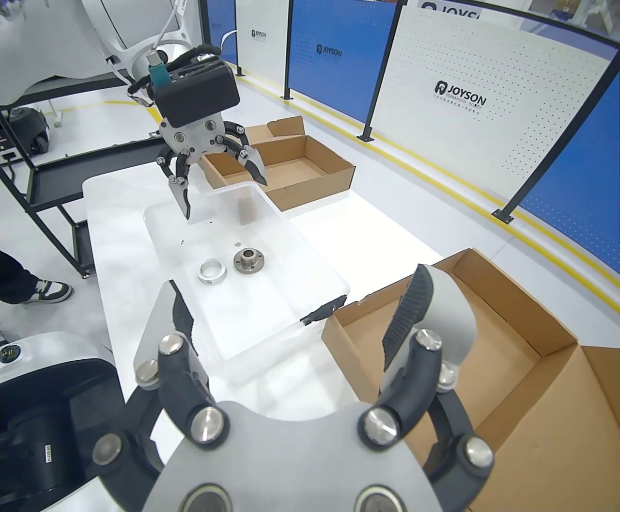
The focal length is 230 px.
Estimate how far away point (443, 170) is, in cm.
195.8
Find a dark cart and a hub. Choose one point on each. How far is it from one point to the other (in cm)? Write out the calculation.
Dark cart: pixel (54, 184), depth ≈ 100.9 cm
Hub: pixel (248, 260), depth ≈ 41.7 cm
Gap across the image ≈ 111.3 cm
Depth gap = 100.9 − 41.7 = 59.2 cm
Distance = √(gap across the image² + depth gap²) = √(111.3² + 59.2²) = 126.1 cm
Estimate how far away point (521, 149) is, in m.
1.482
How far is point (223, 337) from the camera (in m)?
0.343
